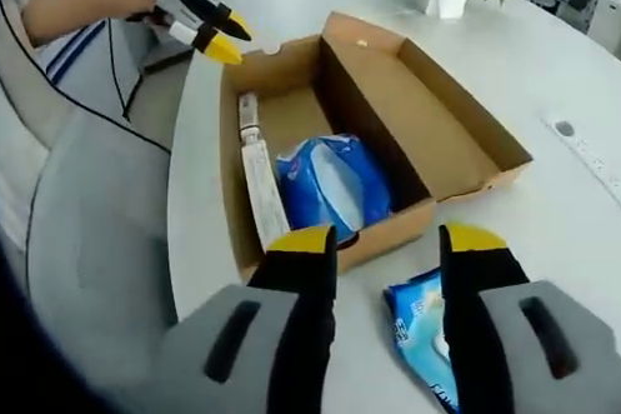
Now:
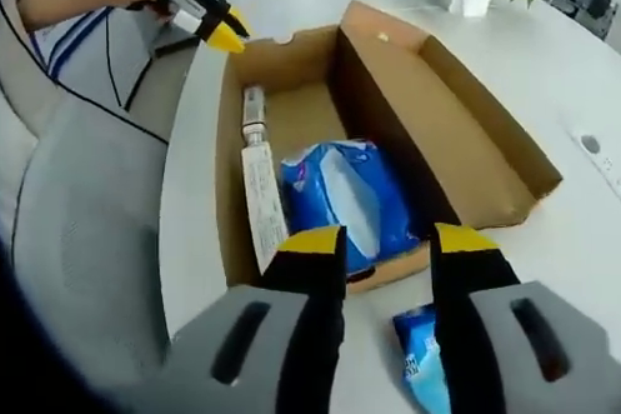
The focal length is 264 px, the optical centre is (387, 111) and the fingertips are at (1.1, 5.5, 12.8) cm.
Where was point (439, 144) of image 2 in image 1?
[412, 133]
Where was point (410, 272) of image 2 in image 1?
[396, 245]
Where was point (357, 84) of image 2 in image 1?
[340, 86]
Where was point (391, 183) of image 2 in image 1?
[373, 169]
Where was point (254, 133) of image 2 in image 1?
[250, 135]
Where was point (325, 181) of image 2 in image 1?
[315, 169]
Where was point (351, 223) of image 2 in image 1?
[339, 203]
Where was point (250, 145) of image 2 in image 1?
[248, 144]
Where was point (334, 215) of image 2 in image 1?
[324, 198]
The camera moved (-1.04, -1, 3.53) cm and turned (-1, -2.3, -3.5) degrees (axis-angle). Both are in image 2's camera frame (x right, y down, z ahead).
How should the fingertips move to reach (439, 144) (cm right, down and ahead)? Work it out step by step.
In image 1: (412, 133)
Lens distortion: small
Corrected for the turn = (412, 133) rotated by (1, 2.3, 3.5) degrees = (421, 130)
Shift in x = 421 - 439 = -18 px
Pixels from centre = 421 - 387 = 34 px
Depth = (focal length · move right - pixels from centre · move ahead) / shift = (264 · (-1.04) - 34 · 3.53) / (-18) = (-274.56 - 120.02) / (-18) = -394.58 / (-18) = 21.9 cm
Right of the camera = (x - centre x) · depth / focal length = (439 - 387) · 21.9 / 264 = 4.3 cm
Down from the camera = (y - centre y) · depth / focal length = (144 - 111) · 21.9 / 264 = 2.7 cm
Offset = (right, down, depth) - fingertips = (4.3, 2.7, 21.9) - (1.1, 5.5, 12.8) = (3.2, -2.8, 9.1) cm
If I closed now, would that point be between the fingertips? no
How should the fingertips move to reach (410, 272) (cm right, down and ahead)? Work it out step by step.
In image 1: (396, 245)
Lens distortion: too large to triangulate
Depth by eye ≈ 17.8 cm
Right of the camera ≈ 1.8 cm
Down from the camera ≈ 12.5 cm
Offset = (right, down, depth) - fingertips = (1.8, 12.5, 17.8) - (1.1, 5.5, 12.8) = (0.7, 7.0, 5.0) cm
If I closed now, would that point be between the fingertips? no
